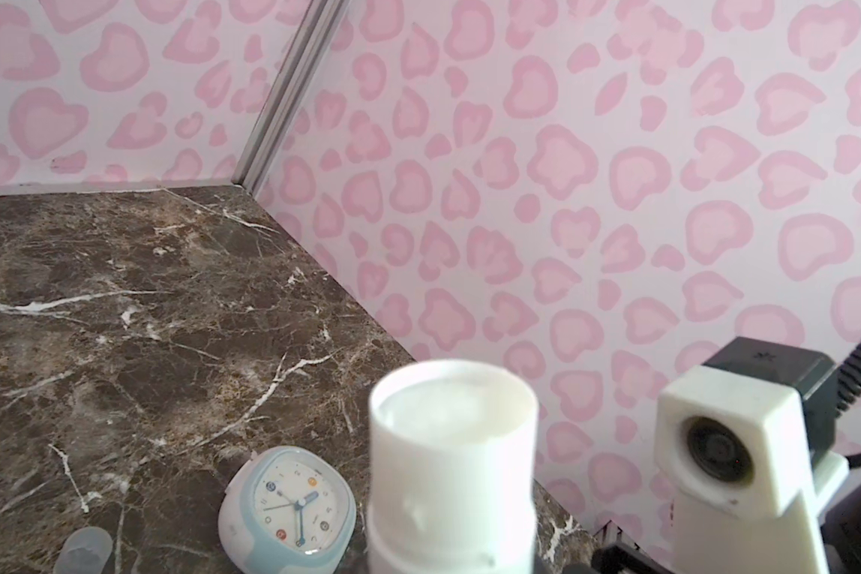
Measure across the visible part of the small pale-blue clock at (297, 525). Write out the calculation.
Real size ≈ 9.7 cm
Endpoints: (227, 488), (344, 551)
Size in pixels = sqrt((344 - 227)^2 + (551 - 488)^2) = 133 px
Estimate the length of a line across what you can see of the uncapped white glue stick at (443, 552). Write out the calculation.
Real size ≈ 2.4 cm
Endpoints: (367, 551), (534, 554)
Size in pixels = sqrt((534 - 367)^2 + (554 - 551)^2) = 167 px
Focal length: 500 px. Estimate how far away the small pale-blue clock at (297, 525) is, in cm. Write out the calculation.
Distance = focal length * real size / size in pixels = 500 * 9.7 / 133 = 36.5 cm
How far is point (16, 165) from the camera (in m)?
0.512
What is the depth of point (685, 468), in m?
0.149
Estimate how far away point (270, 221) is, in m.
0.732
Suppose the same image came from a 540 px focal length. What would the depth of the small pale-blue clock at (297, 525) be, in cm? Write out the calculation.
Distance = focal length * real size / size in pixels = 540 * 9.7 / 133 = 39.4 cm
